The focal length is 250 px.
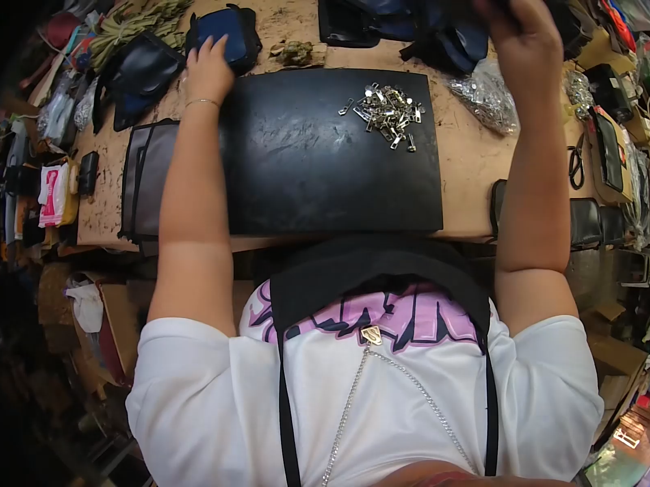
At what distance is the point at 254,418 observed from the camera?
5.42 inches

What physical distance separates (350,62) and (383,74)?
2.75 inches

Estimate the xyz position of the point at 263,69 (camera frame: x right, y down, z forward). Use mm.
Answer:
(-129, -334, 387)

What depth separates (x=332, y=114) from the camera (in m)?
0.374

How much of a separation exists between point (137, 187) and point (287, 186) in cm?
31.3

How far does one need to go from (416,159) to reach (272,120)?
0.812 feet

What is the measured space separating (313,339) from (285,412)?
0.219ft

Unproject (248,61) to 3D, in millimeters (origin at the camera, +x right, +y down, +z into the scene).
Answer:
(-160, -349, 373)

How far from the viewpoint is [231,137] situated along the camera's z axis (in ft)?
1.260

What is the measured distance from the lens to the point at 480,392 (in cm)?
15.4

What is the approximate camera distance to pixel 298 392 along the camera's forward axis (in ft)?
0.545

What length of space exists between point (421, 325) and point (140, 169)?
1.749 feet

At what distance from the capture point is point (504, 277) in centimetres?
26.1

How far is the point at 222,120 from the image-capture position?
0.386m

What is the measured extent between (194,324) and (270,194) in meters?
0.244

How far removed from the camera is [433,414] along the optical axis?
0.502 ft

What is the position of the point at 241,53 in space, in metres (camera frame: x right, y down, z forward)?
(-0.176, -0.366, 0.362)

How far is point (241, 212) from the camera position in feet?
1.271
